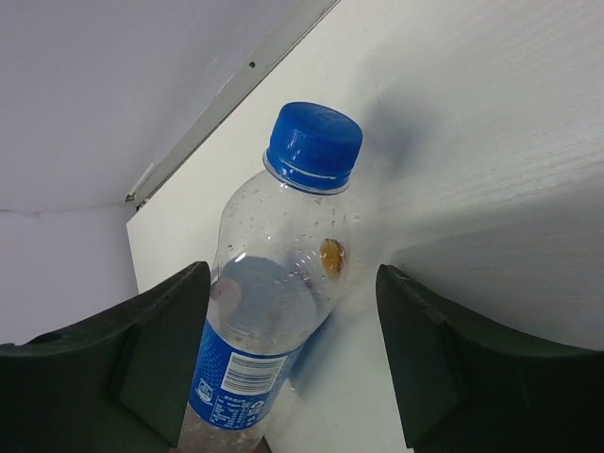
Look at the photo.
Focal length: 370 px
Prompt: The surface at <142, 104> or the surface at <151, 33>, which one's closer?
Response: the surface at <151, 33>

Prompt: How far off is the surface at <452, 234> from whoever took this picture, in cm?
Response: 12.5 centimetres

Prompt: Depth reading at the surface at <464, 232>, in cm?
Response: 12.2 centimetres

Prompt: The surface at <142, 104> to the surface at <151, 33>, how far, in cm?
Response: 9.8 centimetres

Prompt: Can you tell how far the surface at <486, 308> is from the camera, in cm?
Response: 11.8 centimetres

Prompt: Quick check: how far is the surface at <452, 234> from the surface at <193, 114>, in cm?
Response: 27.6 centimetres

